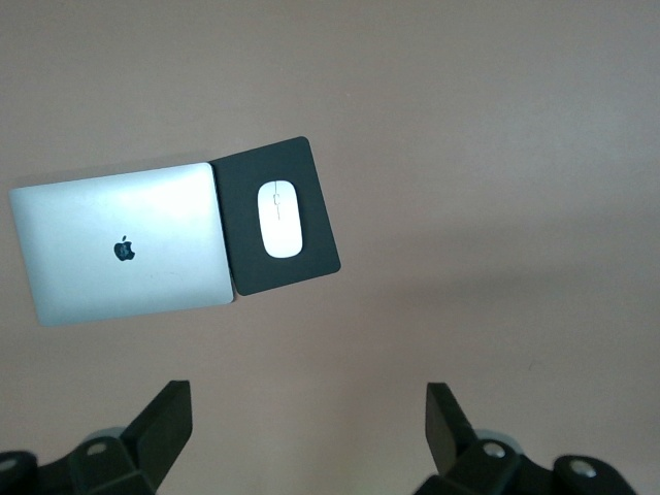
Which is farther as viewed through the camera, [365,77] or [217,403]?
[217,403]

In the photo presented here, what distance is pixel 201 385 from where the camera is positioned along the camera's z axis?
0.632 m

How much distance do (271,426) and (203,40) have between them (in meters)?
0.595

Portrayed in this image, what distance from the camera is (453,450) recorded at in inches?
4.63

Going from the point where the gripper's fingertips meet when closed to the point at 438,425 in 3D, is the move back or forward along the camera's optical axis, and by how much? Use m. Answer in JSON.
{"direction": "back", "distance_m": 0.031}

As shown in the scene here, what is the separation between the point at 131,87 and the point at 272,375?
481mm

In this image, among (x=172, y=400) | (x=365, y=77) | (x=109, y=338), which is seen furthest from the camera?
(x=109, y=338)

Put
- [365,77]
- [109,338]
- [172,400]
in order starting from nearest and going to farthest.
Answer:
[172,400]
[365,77]
[109,338]

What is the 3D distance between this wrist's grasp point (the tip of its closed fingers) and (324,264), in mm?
447

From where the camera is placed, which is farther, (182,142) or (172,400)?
(182,142)

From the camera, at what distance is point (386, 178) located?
0.597 metres

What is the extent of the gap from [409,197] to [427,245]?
7.9cm

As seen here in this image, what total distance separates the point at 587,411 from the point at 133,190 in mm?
793

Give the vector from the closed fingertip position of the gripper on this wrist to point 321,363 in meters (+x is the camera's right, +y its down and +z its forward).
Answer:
(-0.009, 0.114, 0.467)

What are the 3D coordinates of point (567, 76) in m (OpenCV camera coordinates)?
(0.345, -0.258, 0.583)

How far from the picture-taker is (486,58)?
57.8cm

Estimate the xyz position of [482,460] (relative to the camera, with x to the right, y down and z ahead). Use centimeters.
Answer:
(3.8, 5.3, 10.1)

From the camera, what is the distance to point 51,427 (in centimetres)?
63.6

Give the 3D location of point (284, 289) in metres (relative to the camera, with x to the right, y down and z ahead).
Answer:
(-0.075, 0.057, 0.615)

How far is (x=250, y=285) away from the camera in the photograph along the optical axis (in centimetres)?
61.1

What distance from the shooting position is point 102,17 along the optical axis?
0.562 metres

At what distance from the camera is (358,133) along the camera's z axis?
588 millimetres

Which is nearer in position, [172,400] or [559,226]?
[172,400]

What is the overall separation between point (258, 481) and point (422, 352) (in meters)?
0.344

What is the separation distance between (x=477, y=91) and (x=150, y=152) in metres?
0.491

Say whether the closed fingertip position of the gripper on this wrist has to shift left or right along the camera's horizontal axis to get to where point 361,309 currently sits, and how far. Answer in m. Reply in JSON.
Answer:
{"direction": "right", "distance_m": 0.054}

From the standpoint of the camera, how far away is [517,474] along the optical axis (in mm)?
98
